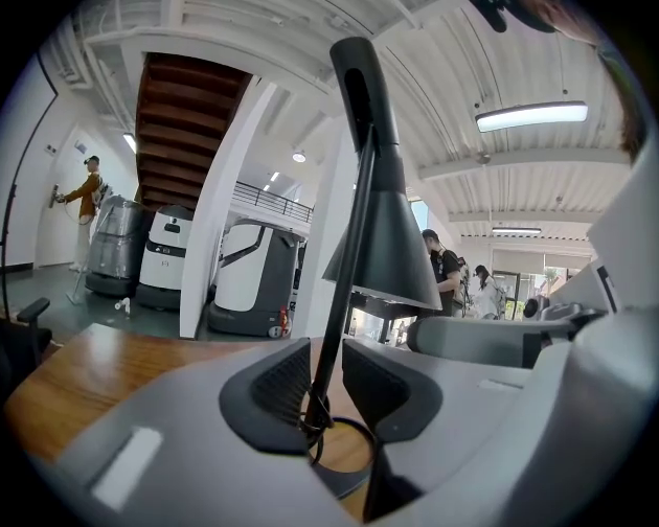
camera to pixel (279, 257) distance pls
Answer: About 138.4 cm.
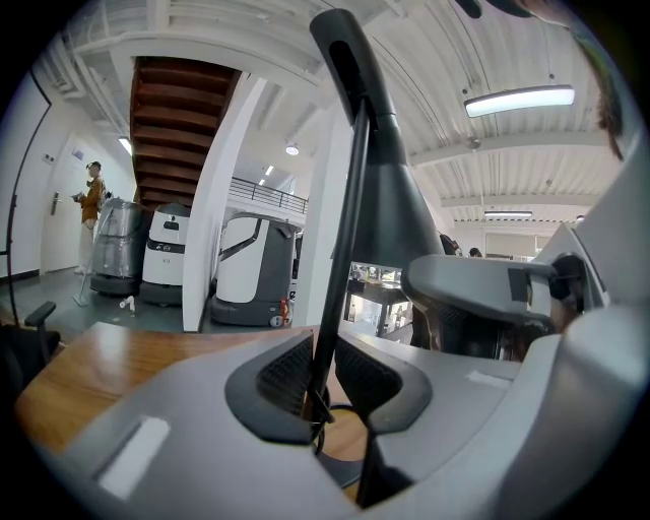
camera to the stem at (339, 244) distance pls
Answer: About 10.5 cm.
